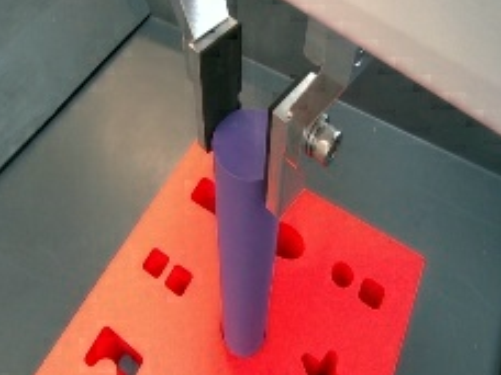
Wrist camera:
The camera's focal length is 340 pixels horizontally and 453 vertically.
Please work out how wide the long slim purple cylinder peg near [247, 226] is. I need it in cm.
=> Probably around 2.7 cm.
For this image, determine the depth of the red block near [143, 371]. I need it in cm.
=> I'd say 25.3 cm.
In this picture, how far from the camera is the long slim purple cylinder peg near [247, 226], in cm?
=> 15.4 cm, roughly.
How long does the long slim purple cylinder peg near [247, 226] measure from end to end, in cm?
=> I'd put the long slim purple cylinder peg near [247, 226] at 14.1 cm.
